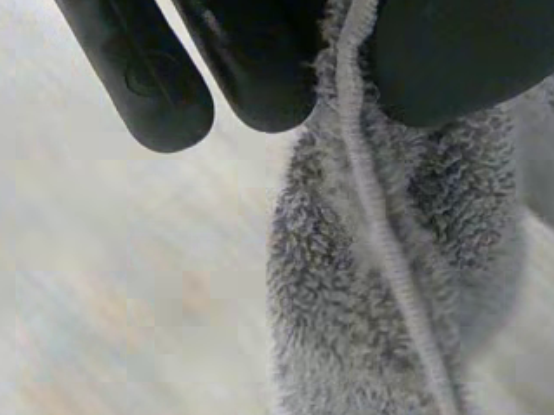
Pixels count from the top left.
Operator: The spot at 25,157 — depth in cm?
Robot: 64 cm, roughly.
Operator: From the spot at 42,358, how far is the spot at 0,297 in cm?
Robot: They're about 6 cm apart.
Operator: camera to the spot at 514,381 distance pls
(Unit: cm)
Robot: The spot at 514,381 sits about 58 cm away.
